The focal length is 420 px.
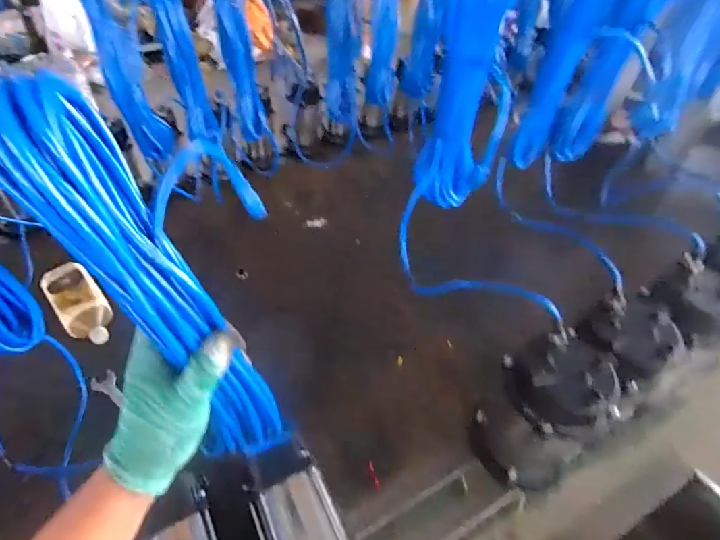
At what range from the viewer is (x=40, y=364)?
3.099 feet

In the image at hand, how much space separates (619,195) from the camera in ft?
3.30

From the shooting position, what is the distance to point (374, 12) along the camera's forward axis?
80.9cm

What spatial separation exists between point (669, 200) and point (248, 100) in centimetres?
84.6

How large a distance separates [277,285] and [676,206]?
0.83 m

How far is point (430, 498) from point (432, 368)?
0.21 metres

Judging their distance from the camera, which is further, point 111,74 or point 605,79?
point 605,79

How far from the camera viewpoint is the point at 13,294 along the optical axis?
45.0 cm

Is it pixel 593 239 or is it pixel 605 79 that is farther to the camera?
pixel 593 239

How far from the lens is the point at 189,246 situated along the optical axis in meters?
0.94

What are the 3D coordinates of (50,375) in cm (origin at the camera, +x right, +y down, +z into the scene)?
(-75.3, 25.6, 96.2)

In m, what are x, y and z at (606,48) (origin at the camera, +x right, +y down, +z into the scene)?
(0.402, -0.370, 0.737)

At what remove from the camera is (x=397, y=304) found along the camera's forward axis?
0.96m

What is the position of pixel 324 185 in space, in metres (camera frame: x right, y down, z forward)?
(-0.111, -0.254, 1.250)

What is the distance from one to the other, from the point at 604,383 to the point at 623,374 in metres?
0.07

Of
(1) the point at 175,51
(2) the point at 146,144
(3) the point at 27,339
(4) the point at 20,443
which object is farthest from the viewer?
(4) the point at 20,443

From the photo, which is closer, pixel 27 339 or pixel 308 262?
pixel 27 339

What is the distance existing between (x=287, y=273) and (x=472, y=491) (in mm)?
573

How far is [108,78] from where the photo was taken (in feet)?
2.10

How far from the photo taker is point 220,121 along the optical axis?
100.0cm

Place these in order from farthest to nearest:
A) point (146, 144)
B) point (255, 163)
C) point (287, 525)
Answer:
point (255, 163), point (146, 144), point (287, 525)

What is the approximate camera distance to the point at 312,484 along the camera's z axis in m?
0.61

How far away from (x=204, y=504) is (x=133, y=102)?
2.106 feet
